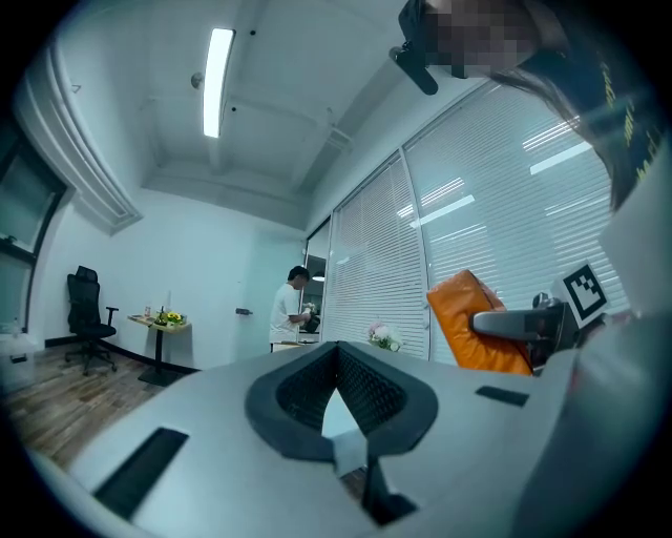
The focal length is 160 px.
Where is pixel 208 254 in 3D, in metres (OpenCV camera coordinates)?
(-1.871, -0.153, 1.946)

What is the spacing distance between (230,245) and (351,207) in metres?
1.860

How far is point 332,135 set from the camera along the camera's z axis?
1.907 metres

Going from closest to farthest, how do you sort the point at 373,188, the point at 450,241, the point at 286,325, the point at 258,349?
the point at 450,241 < the point at 373,188 < the point at 286,325 < the point at 258,349

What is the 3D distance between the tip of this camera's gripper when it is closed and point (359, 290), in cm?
114.1

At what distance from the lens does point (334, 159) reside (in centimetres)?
243.9

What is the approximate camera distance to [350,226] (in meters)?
1.587

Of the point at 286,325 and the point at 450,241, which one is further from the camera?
the point at 286,325

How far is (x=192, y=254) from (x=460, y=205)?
2.953 m

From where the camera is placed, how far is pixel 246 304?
6.741ft

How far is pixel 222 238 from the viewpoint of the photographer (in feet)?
6.865

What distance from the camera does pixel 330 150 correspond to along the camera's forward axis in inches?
89.74

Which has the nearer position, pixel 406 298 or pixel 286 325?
pixel 406 298

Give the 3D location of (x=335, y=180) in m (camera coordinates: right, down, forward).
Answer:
(-0.014, -1.254, 2.167)

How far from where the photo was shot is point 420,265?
791 millimetres

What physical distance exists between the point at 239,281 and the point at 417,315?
2265 mm

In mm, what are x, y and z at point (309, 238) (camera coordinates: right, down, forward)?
(-475, -478, 2716)

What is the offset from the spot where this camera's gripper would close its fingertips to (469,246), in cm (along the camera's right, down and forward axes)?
(59.2, -13.8, 47.7)

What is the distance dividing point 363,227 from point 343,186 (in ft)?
2.698

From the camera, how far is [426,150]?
34.57 inches

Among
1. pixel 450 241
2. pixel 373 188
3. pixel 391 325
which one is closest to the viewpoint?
pixel 450 241

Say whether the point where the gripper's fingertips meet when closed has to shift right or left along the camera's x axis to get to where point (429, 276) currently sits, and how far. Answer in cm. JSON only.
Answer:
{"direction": "right", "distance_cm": 46.6}

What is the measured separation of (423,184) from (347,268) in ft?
3.018

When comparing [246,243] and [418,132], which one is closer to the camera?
[418,132]

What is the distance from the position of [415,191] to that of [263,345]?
250.5 cm

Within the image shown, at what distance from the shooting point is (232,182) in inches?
94.42

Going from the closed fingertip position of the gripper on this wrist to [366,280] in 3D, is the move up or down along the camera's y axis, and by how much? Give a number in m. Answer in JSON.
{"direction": "down", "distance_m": 0.059}
